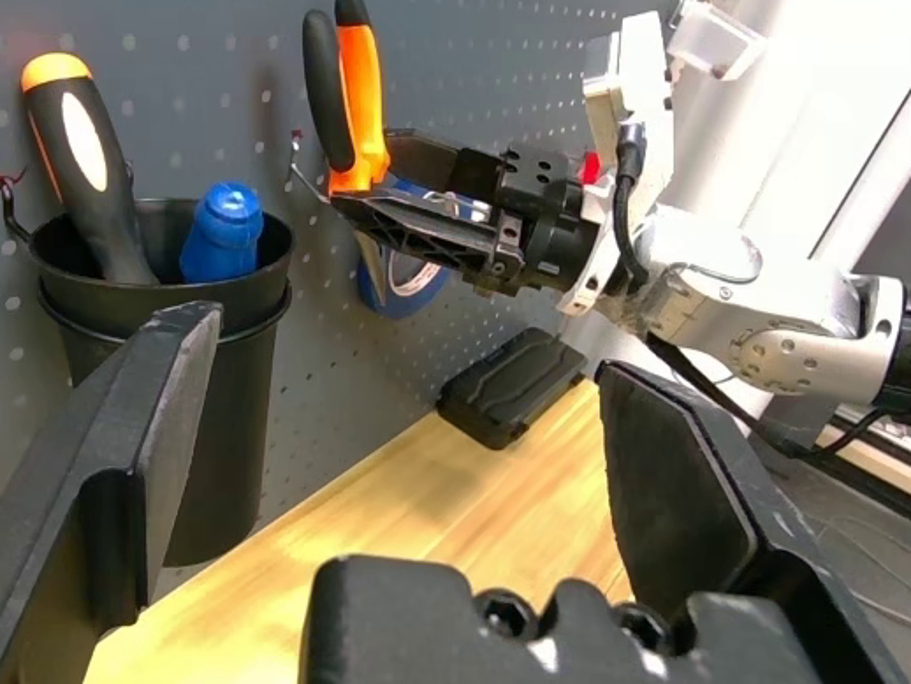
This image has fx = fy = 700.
Prompt: Of the two, the blue tape roll and the orange-handled pliers, which one is farther back?
Response: The blue tape roll, I'd say.

Prompt: What is the real-world size of the orange-handled pliers at its longest (inches)? Roughly is fine.
Response: I'd say 3 in.

Prompt: need distance the orange-handled pliers @ (342, 53) to the blue tape roll @ (415, 282)
Give it in inches. Roughly is fine.
Response: I get 8 in.

